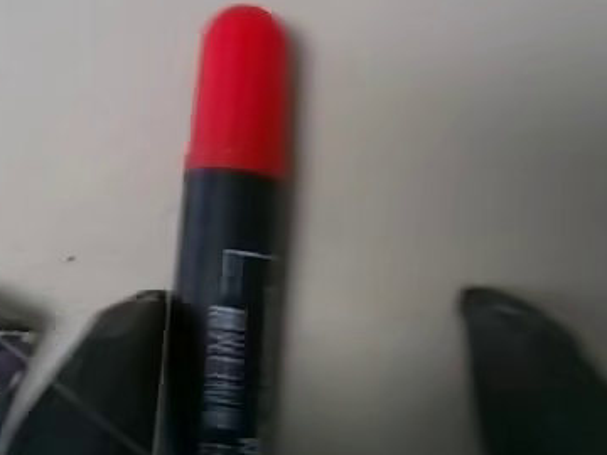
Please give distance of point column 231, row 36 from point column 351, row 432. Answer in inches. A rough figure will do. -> 3 inches
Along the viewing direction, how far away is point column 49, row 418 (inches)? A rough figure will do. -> 3 inches
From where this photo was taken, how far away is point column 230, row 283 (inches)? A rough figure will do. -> 4 inches
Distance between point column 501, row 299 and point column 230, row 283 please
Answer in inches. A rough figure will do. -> 2 inches
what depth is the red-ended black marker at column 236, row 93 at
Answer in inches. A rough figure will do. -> 5 inches
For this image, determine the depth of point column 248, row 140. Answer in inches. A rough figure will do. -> 5 inches
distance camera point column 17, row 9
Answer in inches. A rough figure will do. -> 6 inches
